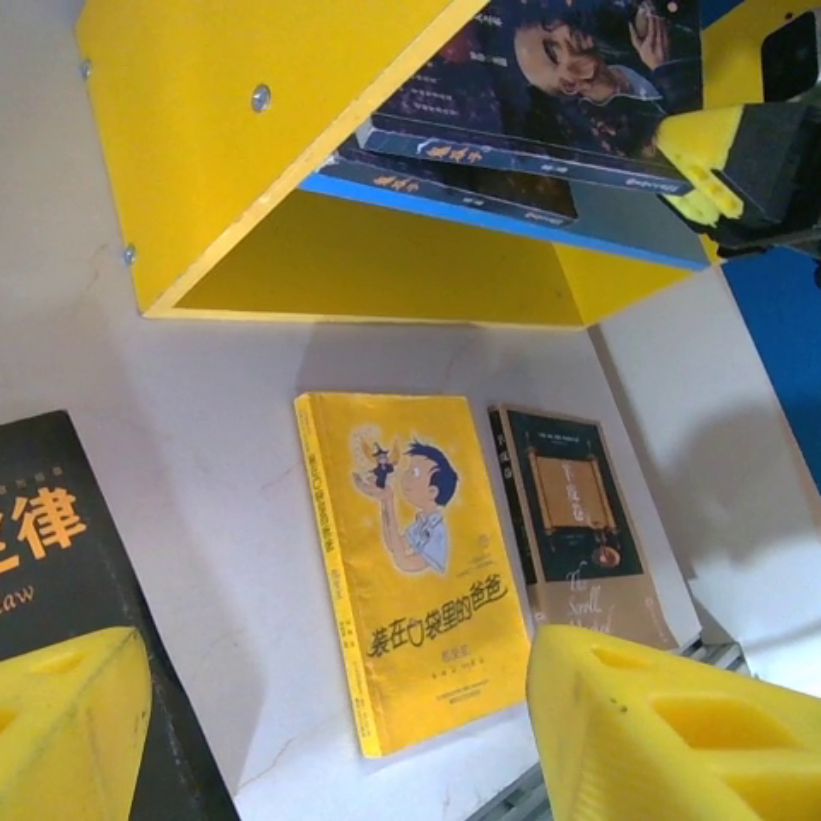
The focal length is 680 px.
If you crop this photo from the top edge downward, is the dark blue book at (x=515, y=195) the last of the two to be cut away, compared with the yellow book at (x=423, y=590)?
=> no
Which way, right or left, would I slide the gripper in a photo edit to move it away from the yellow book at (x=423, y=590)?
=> left
